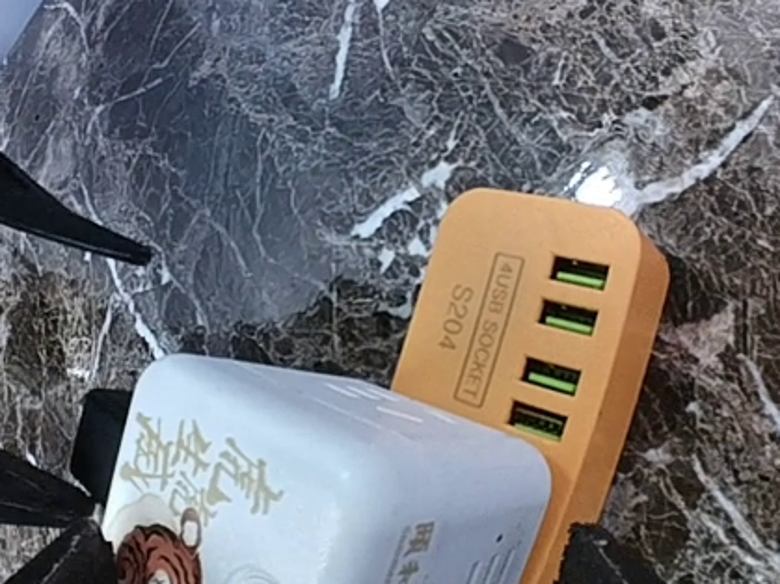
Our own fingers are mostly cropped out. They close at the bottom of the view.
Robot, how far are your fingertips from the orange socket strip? About 2.7 inches
